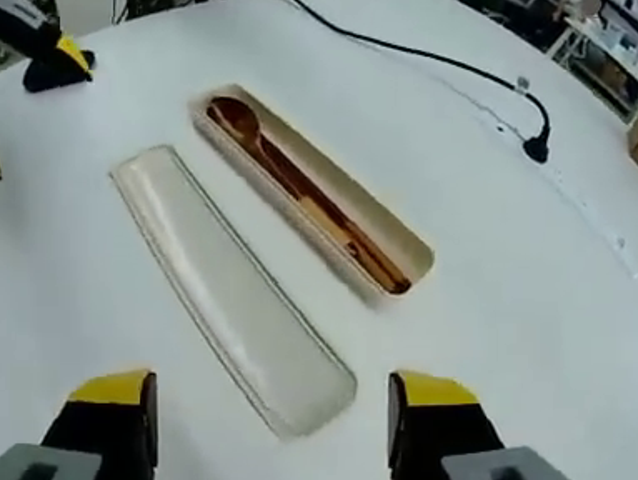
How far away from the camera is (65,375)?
156mm

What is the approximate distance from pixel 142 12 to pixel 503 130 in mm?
2263

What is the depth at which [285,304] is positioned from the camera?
0.21m

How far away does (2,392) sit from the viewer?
0.14m

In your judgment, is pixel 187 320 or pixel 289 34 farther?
pixel 289 34

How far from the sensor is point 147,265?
209 mm

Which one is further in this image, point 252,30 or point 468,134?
point 252,30

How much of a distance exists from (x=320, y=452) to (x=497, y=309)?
0.16 meters

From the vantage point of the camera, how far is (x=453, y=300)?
238 mm

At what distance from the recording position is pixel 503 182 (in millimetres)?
328

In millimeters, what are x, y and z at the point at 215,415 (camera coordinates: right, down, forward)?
(-52, 97, 169)

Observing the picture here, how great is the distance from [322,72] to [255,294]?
0.937 ft

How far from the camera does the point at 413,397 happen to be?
9.2cm

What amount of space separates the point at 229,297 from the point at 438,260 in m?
0.15

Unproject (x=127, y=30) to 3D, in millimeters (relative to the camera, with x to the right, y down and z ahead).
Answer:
(-272, -309, 394)

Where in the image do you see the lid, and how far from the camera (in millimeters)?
(230, 284), 214 millimeters

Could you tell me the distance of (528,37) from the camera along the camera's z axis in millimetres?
3299

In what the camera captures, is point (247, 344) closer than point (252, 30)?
Yes
